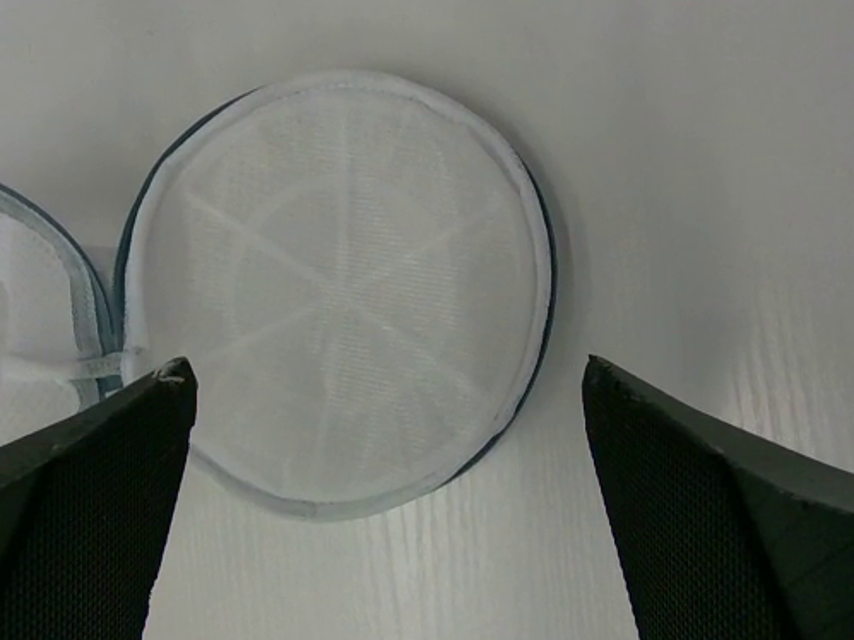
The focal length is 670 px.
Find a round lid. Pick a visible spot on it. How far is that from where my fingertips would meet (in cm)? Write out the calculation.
Where the fingertips would meet: pixel (384, 374), depth ≈ 14.9 cm
Round lid: pixel (338, 248), depth ≈ 26.2 cm
Ahead = object depth − fingertip depth = 26.2 − 14.9 = 11.3 cm
Right of the fingertips ≈ -2.0 cm
Down from the fingertips ≈ -3.3 cm
Total distance = √(ahead² + right² + down²) = √(11.3² + (-2.0)² + (-3.3)²) = 11.9 cm
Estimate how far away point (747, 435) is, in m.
0.100
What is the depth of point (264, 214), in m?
0.271
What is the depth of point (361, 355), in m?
0.257
